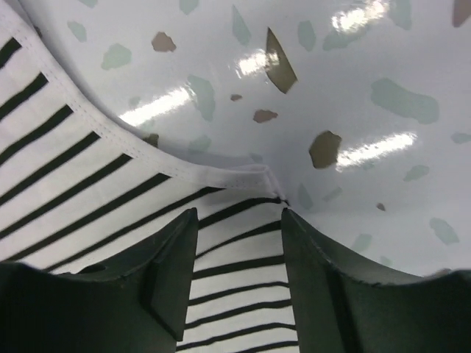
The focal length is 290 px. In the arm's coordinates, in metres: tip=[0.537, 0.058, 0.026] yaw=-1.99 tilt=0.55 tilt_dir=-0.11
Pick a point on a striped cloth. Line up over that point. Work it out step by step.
Striped cloth: pixel (87, 190)
Going straight down, the gripper lands at: (242, 206)
Offset right in the image ≈ -0.094 m
Offset up in the image ≈ 0.003 m
Image right, in the arm's axes = (cos(yaw), sin(yaw)) = (cos(-1.99), sin(-1.99)) = (-0.407, -0.913)
Image up, in the arm's axes = (-sin(yaw), cos(yaw)) = (0.913, -0.407)
Move = offset right · image right + offset up · image up = -0.094 · (-0.407, -0.913) + 0.003 · (0.913, -0.407) = (0.041, 0.085) m
Goal = tip + move = (0.537, 0.058) + (0.041, 0.085) = (0.578, 0.143) m
Distance to move = √(0.041² + 0.085²) = 0.094 m
Lined up before the move (within 0.02 m)? 0.094 ≥ 0.02, so no
